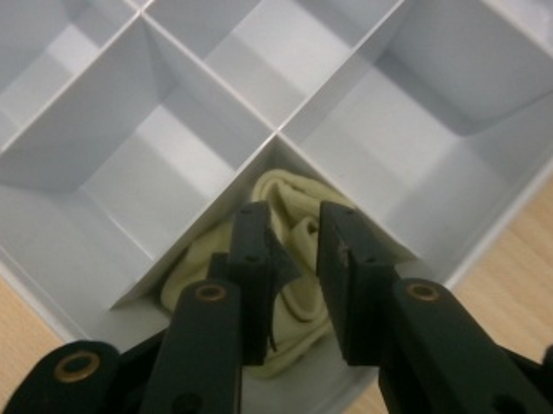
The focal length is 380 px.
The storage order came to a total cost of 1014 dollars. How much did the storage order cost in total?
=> The storage order cost 1014 dollars in total.
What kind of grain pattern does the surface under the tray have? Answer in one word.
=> Wood
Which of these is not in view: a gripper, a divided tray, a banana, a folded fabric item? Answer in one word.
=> Banana
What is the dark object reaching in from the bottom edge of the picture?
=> A black two-fingered gripper
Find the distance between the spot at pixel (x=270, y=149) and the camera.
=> That's 125 mm.
